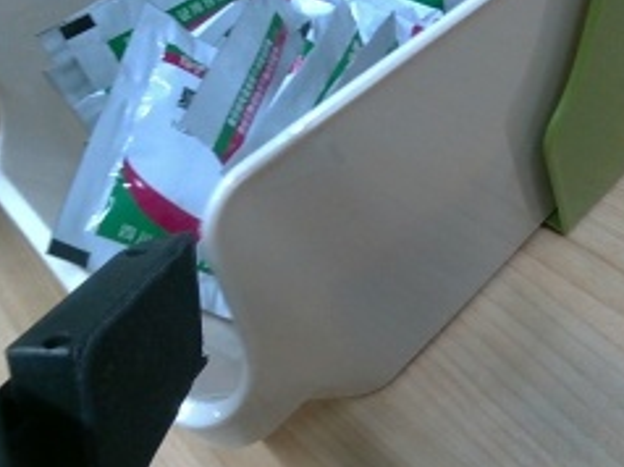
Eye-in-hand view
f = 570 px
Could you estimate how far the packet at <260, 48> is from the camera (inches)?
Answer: 6.4 inches
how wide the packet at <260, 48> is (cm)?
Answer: 1.7 centimeters
